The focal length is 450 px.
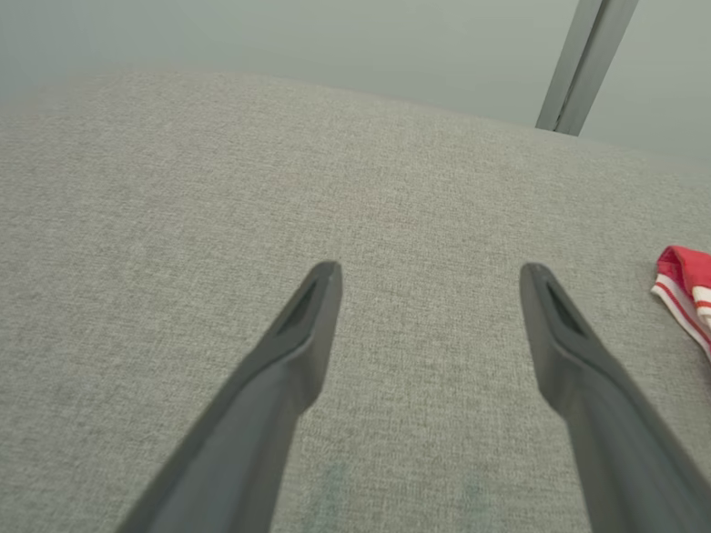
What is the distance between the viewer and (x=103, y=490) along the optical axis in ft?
0.496

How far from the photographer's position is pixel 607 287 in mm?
223

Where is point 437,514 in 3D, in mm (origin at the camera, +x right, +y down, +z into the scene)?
(28, 83, 147)

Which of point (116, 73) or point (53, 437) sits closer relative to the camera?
point (53, 437)

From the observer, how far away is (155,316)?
197 millimetres

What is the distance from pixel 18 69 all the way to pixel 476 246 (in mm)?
858

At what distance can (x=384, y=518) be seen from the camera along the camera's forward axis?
5.78 inches

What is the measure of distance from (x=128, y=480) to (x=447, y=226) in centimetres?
18.4

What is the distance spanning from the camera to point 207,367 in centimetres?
18.2

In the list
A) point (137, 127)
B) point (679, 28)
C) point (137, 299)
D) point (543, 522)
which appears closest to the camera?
point (543, 522)

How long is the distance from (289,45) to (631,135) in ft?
1.834

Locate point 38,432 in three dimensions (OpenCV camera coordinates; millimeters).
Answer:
(-106, 56, 163)

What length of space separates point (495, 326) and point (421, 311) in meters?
0.035

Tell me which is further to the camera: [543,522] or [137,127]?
[137,127]

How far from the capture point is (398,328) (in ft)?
0.647

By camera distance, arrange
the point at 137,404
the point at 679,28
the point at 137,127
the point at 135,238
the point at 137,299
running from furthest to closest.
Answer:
the point at 679,28, the point at 137,127, the point at 135,238, the point at 137,299, the point at 137,404

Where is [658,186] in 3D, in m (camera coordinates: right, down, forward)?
(0.240, -0.064, 0.317)

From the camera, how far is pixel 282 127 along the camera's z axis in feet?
1.074

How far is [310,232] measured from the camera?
240 millimetres

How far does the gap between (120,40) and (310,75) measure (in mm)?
292

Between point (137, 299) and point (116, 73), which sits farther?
point (116, 73)

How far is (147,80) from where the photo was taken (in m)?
0.387

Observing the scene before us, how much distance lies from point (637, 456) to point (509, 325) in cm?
14.8
